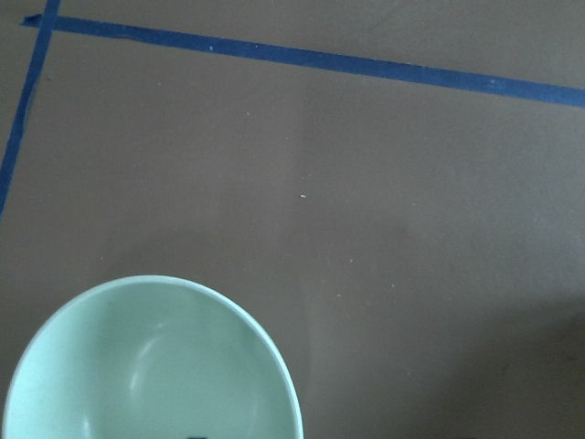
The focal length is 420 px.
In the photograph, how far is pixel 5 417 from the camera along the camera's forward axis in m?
0.192

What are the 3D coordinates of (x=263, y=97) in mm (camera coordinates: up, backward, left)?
(71, -250, 18)

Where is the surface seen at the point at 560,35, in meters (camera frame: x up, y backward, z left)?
(0.102, -0.234, -0.149)

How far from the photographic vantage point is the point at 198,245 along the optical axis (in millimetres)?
245

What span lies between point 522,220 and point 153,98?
0.733ft

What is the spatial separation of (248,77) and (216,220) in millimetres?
88

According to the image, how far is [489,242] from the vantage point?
0.227 m

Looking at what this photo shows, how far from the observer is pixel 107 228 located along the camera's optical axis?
253 millimetres

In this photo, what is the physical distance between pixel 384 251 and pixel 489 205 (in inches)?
2.44

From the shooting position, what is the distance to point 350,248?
23.5 centimetres

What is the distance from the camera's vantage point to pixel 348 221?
237mm

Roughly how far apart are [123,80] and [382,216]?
0.584ft

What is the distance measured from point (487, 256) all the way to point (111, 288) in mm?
192

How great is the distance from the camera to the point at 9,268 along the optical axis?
0.258 meters

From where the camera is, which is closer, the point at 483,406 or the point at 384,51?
the point at 483,406

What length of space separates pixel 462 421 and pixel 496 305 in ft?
0.205

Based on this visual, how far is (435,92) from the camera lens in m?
0.239

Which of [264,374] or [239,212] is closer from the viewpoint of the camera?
[264,374]

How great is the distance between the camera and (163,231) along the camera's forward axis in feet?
0.816

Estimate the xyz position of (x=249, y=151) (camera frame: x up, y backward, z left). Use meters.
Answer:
(0.039, -0.248, 0.026)

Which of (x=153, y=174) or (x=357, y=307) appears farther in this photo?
(x=153, y=174)
